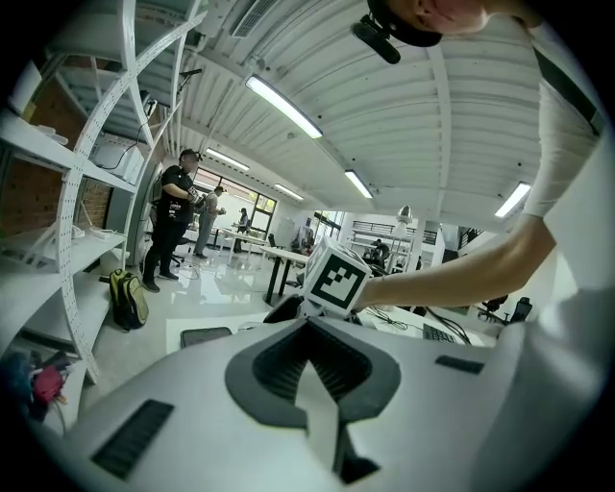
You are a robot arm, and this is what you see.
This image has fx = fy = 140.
Operator: What's the distance to the surface at (263,214) from the camera position in meters? Format: JSON
Robot: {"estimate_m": 5.09}
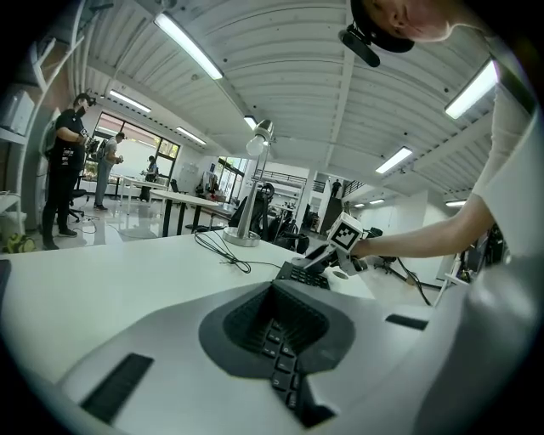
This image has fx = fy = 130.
Operator: What's the distance to the surface at (348,160) from the camera position in meters? Format: JSON
Robot: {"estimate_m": 3.37}
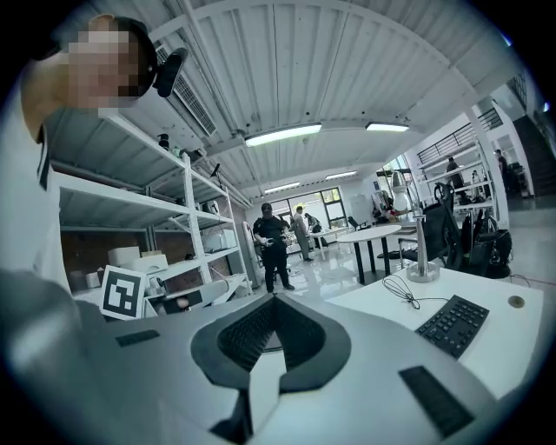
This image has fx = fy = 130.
Operator: What's the distance to the surface at (339,142) from the camera position in meters? Format: JSON
Robot: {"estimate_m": 2.78}
